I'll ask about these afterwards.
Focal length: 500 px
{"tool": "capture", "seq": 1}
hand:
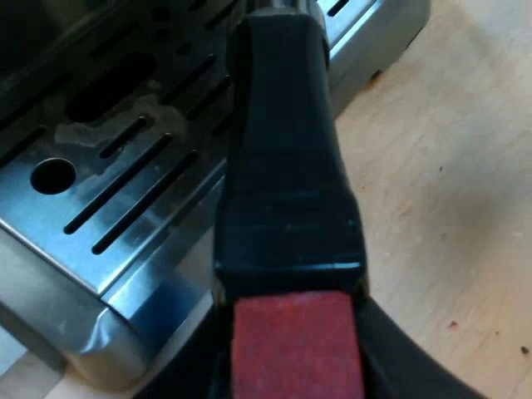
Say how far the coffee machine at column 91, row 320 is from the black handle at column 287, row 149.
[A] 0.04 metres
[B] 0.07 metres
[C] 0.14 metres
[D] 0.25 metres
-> [C]
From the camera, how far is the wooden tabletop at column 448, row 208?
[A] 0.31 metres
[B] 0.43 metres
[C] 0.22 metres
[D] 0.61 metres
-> [A]
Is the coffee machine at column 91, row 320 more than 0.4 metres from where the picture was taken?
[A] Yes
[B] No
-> [B]
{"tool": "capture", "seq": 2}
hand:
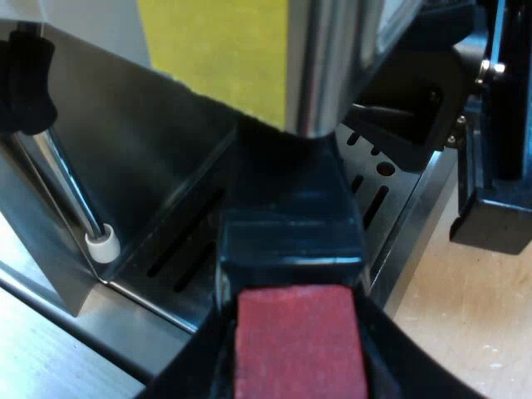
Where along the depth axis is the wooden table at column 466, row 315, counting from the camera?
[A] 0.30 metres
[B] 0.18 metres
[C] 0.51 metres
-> [A]
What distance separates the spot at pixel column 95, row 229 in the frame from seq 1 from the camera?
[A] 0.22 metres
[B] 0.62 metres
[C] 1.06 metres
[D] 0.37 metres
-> [A]
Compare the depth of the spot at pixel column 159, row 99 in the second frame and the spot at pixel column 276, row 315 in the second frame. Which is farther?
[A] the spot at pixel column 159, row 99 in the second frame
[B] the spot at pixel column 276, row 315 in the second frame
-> [A]
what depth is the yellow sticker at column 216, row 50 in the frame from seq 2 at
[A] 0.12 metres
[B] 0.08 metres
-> [B]
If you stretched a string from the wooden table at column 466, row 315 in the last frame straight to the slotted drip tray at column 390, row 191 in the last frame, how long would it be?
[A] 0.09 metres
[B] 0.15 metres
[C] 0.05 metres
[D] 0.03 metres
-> [A]
